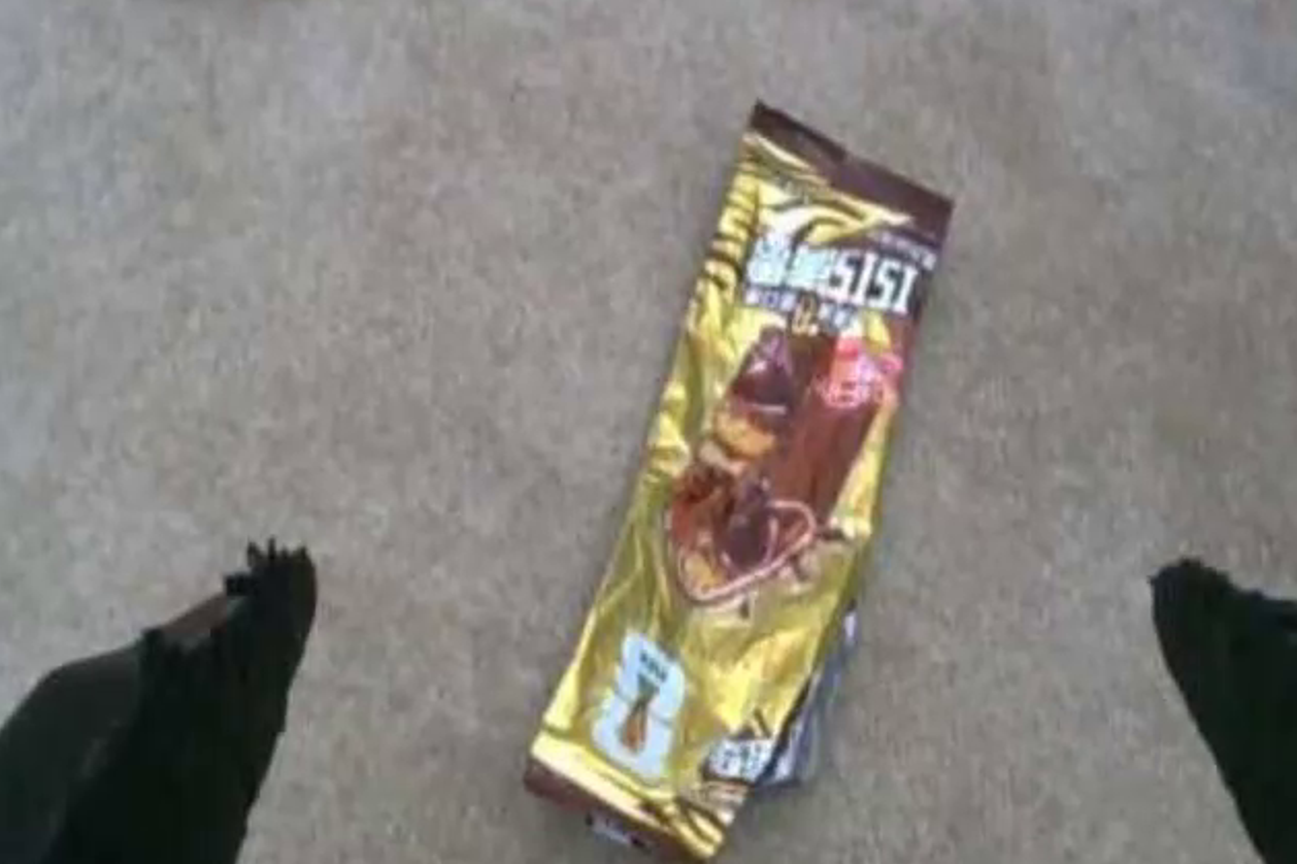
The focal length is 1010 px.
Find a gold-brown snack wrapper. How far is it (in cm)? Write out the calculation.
Pixel: (735, 576)
Edges: (637, 835), (870, 163)
Size in pixels = sqrt((870 - 637)**2 + (835 - 163)**2) = 711 px
Physical size ~ 20.3 cm
Depth = focal length * physical size / size in pixels = 1010 * 20.3 / 711 = 28.8 cm
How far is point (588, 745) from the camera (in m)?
0.26
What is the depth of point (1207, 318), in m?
0.36
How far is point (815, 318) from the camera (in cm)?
33.8
